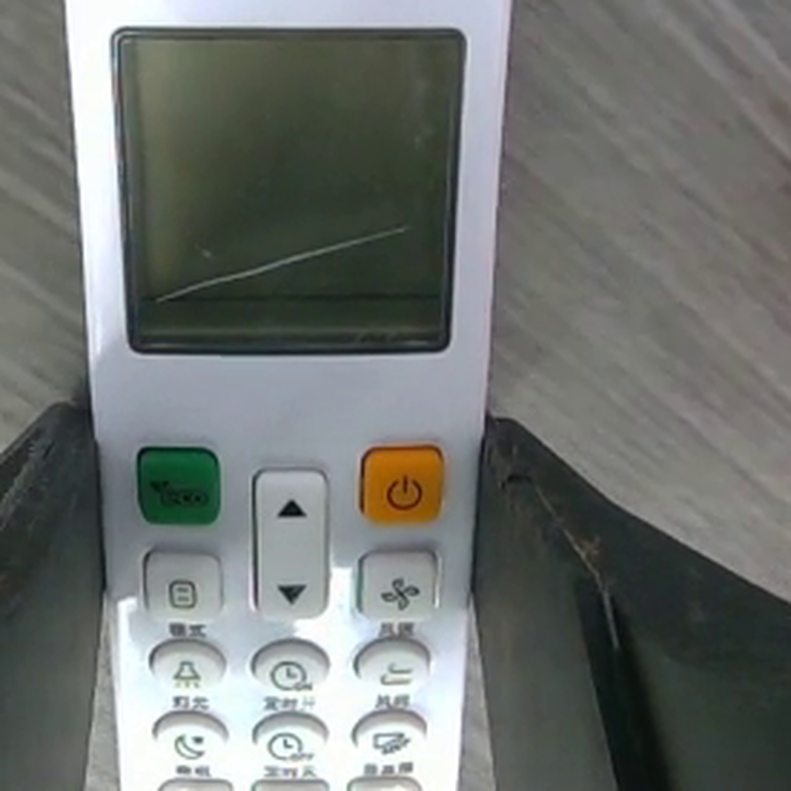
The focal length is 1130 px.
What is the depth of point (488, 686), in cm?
12.7
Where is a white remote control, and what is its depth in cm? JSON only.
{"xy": [290, 27], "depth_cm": 11.2}
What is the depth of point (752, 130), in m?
0.147
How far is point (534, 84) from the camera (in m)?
0.142
